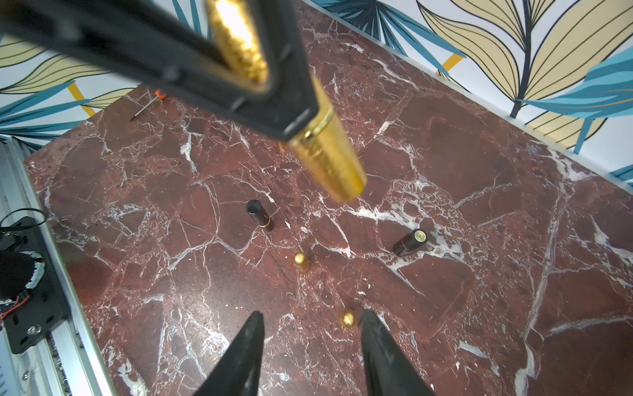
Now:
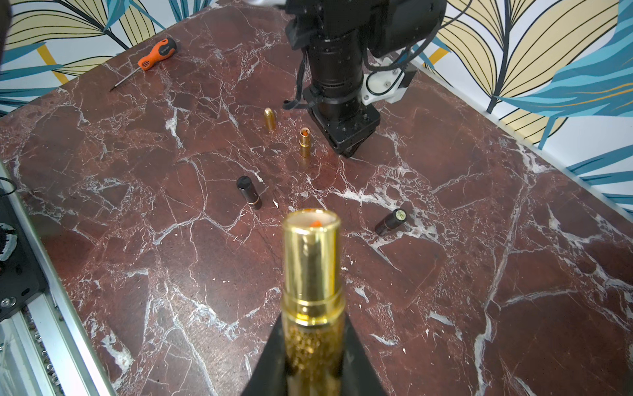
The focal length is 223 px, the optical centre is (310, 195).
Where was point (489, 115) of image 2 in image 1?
[513, 120]
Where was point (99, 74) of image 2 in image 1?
[121, 105]
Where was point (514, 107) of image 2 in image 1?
[542, 110]
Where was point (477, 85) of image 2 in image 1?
[498, 89]
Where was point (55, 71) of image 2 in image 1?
[84, 105]
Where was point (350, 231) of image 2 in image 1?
[366, 252]
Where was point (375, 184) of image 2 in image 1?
[391, 200]
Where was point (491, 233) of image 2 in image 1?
[525, 251]
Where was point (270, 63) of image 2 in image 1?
hidden
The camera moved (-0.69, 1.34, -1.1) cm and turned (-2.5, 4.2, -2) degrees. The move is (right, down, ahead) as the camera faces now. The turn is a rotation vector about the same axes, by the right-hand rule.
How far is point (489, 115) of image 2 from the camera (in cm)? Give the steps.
In image 1: (513, 120)
Lens distortion: small
Corrected for the turn = (513, 120) rotated by (2.5, -4.2, 2) degrees = (490, 121)
Parallax in y = 121 − 115 = 6 px, too small to triangulate
Estimated depth ≈ 46.4 cm
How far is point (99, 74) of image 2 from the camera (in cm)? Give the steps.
In image 1: (121, 105)
Lens distortion: small, but non-square pixels can throw off triangulation
Estimated depth ≈ 45.5 cm
